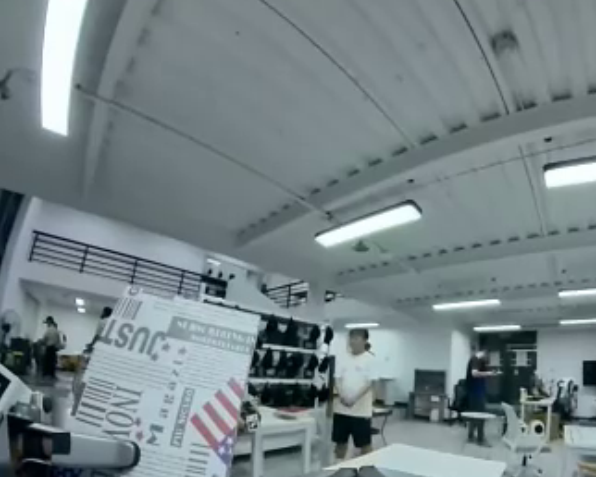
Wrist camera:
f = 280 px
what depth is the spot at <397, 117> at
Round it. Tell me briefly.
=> About 2.0 metres from the camera.
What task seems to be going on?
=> Handling a flat printed item
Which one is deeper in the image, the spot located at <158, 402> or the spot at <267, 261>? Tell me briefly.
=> The more distant is the spot at <267, 261>.
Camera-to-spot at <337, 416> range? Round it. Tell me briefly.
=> The depth is 2.5 metres.
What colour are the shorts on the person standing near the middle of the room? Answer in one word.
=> Black
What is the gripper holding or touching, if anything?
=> It seems to be holding or touching a flat, light-coloured item printed with text, stars and a flag design.
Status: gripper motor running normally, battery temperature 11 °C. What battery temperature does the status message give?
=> The battery temperature is 11 °C.
